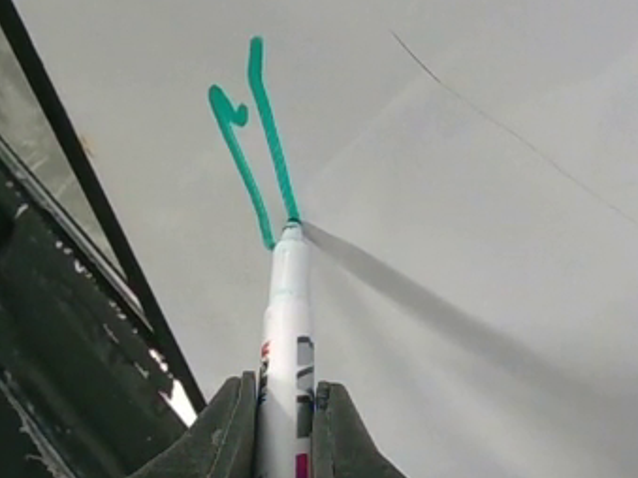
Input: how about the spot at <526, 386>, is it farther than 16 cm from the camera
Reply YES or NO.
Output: YES
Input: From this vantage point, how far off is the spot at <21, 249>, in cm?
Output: approx. 34.8 cm
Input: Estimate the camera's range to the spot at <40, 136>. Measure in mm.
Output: approx. 353 mm
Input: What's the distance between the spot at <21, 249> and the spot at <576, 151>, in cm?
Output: approx. 26.2 cm
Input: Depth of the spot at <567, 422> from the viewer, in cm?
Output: approx. 20.3 cm
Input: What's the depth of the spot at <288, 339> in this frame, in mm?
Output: approx. 147 mm
